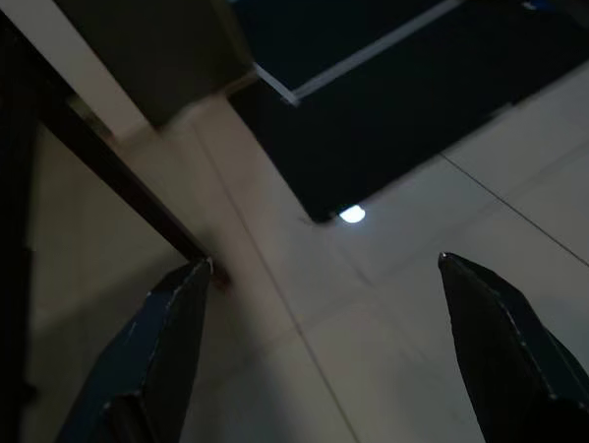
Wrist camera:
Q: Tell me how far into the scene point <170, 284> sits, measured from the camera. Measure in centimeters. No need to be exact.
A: Approx. 9 centimeters
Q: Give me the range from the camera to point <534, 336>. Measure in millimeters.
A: Approx. 75 millimeters
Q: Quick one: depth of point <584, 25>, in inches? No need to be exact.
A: Approx. 44 inches
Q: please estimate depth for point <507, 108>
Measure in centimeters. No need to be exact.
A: Approx. 103 centimeters
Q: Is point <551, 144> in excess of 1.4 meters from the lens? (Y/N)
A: N
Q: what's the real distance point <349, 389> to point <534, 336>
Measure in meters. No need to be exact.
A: Approx. 0.76 meters
